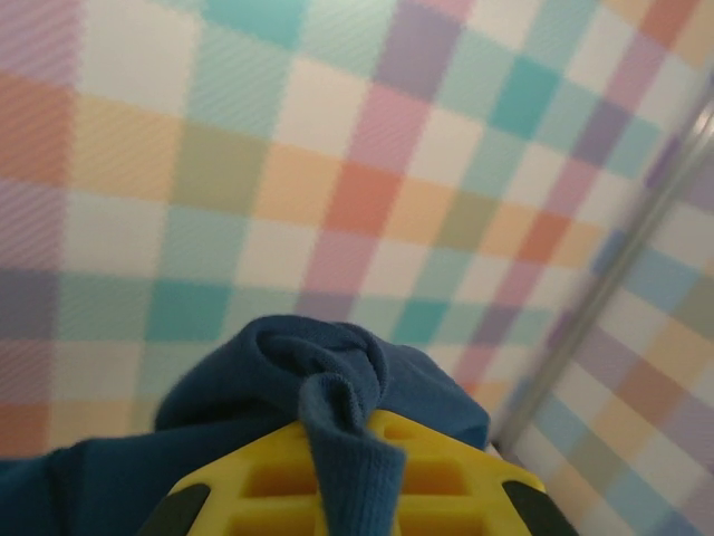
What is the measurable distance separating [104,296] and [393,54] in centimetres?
39.9

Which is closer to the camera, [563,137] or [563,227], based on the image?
[563,137]

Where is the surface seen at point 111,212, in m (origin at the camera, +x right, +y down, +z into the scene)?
(-0.233, -0.055, 0.424)

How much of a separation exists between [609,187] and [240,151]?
605mm

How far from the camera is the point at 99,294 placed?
0.460 meters

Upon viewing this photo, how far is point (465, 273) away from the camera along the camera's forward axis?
67.8 cm

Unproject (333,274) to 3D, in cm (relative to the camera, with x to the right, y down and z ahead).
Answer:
(-2.3, 0.6, 57.3)

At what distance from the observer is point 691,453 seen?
2.307 ft

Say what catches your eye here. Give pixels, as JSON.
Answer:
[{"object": "t-shirt", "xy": [324, 380]}]

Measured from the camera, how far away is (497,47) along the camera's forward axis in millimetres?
503

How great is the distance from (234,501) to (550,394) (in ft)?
3.269

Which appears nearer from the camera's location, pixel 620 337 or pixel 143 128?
pixel 143 128

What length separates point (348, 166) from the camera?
50.4 cm

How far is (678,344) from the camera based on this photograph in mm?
731

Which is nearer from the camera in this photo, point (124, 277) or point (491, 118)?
point (124, 277)

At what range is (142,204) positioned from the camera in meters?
0.433

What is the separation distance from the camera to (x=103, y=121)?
0.383 metres

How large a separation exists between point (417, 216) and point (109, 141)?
1.193ft
